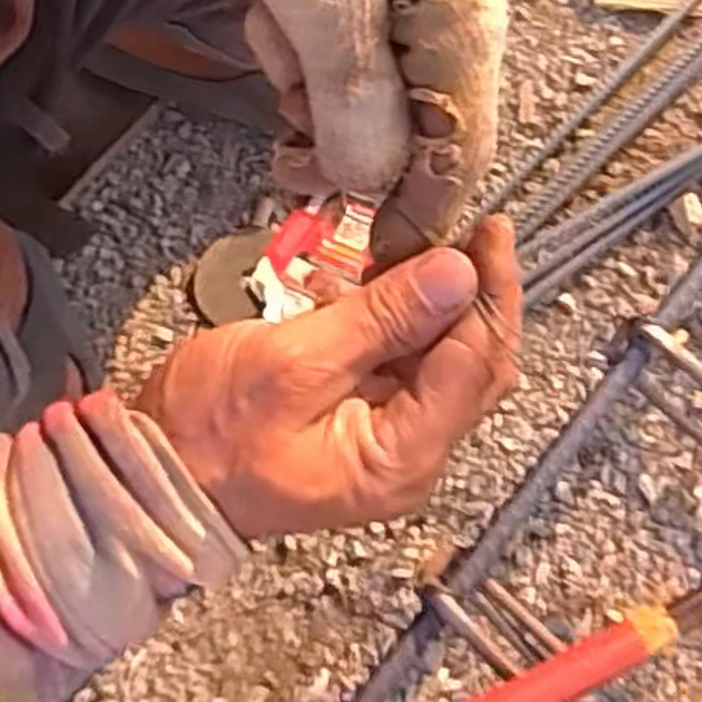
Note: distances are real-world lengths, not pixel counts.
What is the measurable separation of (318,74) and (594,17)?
1.594ft

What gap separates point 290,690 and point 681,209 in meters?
0.401

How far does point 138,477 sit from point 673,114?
1.746 feet

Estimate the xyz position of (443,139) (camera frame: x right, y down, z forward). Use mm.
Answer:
(27, -63, 270)

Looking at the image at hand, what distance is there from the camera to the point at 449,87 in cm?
26.6

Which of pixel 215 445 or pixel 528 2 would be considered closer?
pixel 215 445

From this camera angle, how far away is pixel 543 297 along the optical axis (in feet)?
2.110

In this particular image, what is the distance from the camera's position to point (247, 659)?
0.629 meters

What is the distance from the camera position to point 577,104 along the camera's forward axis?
2.183 feet

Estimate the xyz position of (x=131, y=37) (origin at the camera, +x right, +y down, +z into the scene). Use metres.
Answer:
(-0.141, -0.205, 0.609)

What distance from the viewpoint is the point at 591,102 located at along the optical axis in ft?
2.180

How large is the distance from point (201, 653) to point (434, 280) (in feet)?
1.392

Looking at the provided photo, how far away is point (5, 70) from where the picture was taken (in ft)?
1.276

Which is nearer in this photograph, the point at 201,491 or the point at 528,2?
the point at 201,491

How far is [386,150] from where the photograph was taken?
27.6 cm

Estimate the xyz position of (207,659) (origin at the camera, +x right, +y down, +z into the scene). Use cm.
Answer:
(-8.1, 17.9, 62.9)

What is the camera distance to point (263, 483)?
0.265m

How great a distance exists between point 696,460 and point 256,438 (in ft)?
1.447

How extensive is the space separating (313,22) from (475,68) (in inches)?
1.93

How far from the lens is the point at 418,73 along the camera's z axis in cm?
26.8
